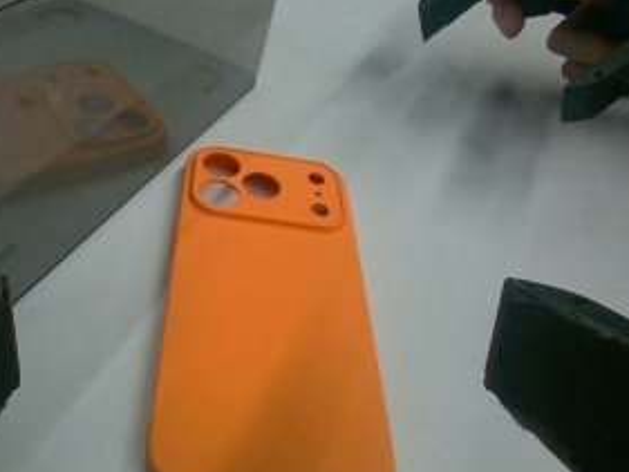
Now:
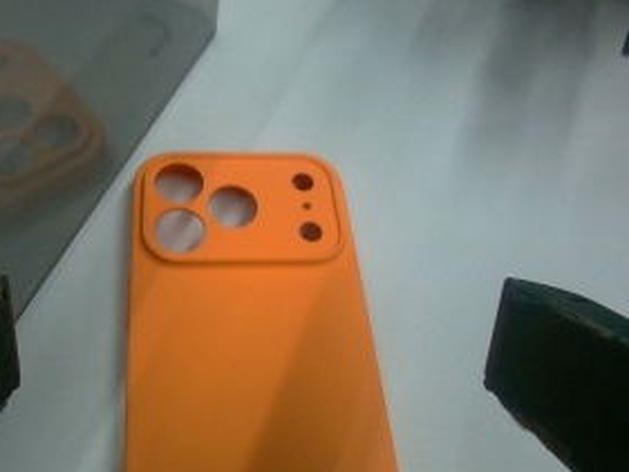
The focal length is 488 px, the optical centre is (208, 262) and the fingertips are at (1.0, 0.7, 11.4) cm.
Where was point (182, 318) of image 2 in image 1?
[216, 250]
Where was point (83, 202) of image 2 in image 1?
[145, 173]
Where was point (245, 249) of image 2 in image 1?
[269, 212]
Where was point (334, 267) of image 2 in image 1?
[338, 236]
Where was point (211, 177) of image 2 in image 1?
[247, 165]
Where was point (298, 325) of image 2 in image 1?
[307, 269]
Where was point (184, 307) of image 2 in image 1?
[219, 243]
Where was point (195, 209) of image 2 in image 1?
[233, 182]
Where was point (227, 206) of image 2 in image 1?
[257, 188]
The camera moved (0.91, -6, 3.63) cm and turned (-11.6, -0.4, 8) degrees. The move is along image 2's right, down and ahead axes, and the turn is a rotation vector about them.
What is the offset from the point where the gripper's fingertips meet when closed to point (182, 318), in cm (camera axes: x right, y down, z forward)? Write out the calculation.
Same point in image 1: (216, 250)
Lens distortion: small
Corrected for the turn = (216, 250) rotated by (11.6, 0.4, -8) degrees = (211, 148)
Parallax in y = 148 - 318 = -170 px
Pixels from centre = 148 - 262 = -114 px
Depth = (focal length * move down - pixels from centre * move ahead) / parallax = (488 * (-6) - (-114) * 3.63) / (-170) = (-2928 - (-413.82)) / (-170) = -2514.18 / (-170) = 14.8 cm
Right of the camera = (x - centre x) * depth / focal length = (182 - 208) * 14.8 / 488 = -0.8 cm
Down from the camera = (y - centre y) * depth / focal length = (318 - 262) * 14.8 / 488 = 1.7 cm
From the fingertips = (right, down, depth) - fingertips = (-0.8, 1.7, 14.8) - (1.0, 0.7, 11.4) = (-1.8, 1.0, 3.4) cm
Between the fingers? no
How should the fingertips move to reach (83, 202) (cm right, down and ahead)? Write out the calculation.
Same point in image 1: (145, 173)
Lens distortion: small
Corrected for the turn = (145, 173) rotated by (11.6, 0.4, -8) degrees = (125, 76)
Parallax in y = 76 - 202 = -126 px
Pixels from centre = 76 - 262 = -186 px
Depth = (focal length * move down - pixels from centre * move ahead) / parallax = (488 * (-6) - (-186) * 3.63) / (-126) = (-2928 - (-675.18)) / (-126) = -2252.82 / (-126) = 17.9 cm
Right of the camera = (x - centre x) * depth / focal length = (83 - 208) * 17.9 / 488 = -4.6 cm
Down from the camera = (y - centre y) * depth / focal length = (202 - 262) * 17.9 / 488 = -2.2 cm
From the fingertips = (right, down, depth) - fingertips = (-4.6, -2.2, 17.9) - (1.0, 0.7, 11.4) = (-5.6, -2.9, 6.5) cm
Between the fingers? no
